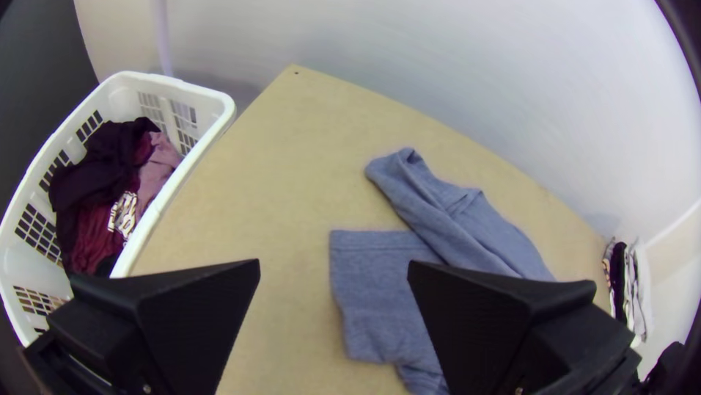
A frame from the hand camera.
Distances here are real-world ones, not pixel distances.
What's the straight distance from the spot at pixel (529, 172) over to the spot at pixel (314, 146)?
Just about 0.554 m.
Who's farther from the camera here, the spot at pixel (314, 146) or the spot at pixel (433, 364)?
The spot at pixel (314, 146) is more distant.
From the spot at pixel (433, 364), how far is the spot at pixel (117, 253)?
Just about 0.541 m.
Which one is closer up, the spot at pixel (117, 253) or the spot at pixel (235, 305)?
The spot at pixel (235, 305) sits closer.
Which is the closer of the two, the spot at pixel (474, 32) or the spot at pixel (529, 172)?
The spot at pixel (474, 32) is the nearer one.
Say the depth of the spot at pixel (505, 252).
Estimated at 0.321 m.
